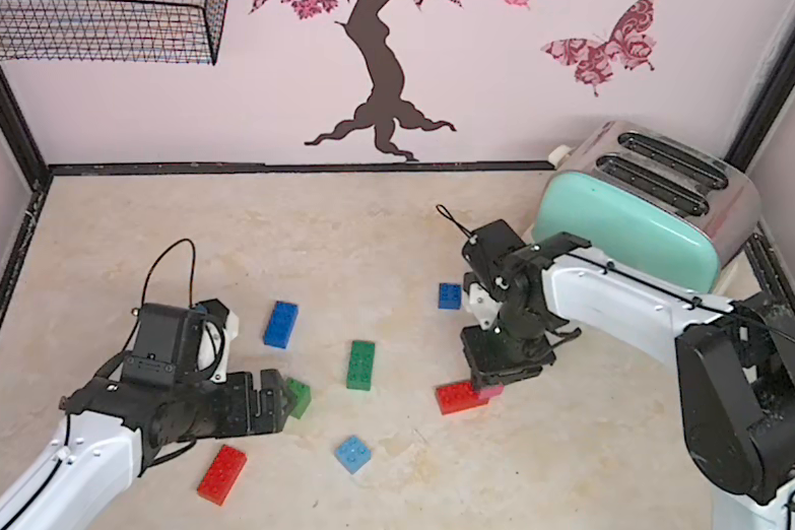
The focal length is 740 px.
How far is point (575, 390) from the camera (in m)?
0.979
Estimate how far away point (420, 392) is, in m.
0.977
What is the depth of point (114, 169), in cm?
127.8
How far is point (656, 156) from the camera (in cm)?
100.3
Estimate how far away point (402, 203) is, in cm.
119.2
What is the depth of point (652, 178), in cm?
97.3
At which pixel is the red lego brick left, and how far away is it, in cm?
(217, 482), 88.3 cm
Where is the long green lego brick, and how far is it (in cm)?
(359, 353), 100.0 cm
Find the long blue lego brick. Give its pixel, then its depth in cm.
(280, 332), 101.4 cm
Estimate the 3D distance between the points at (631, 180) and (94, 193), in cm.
83.2
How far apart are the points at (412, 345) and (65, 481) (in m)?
0.577
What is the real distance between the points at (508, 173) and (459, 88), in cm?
16.1
